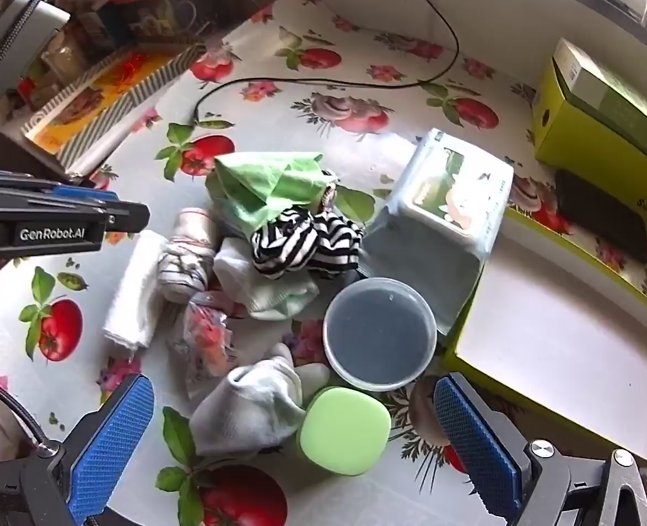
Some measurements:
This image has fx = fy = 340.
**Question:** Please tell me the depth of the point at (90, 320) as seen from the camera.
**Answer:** It's 26.8cm away.

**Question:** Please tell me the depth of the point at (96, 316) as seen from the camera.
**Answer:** It's 27.1cm away.

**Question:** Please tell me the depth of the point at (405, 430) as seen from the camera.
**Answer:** It's 22.4cm away.

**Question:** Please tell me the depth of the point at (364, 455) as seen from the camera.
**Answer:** It's 16.5cm away.

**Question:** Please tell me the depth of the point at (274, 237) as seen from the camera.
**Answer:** It's 21.5cm away.

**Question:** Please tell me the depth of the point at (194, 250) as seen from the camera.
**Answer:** It's 25.6cm away.

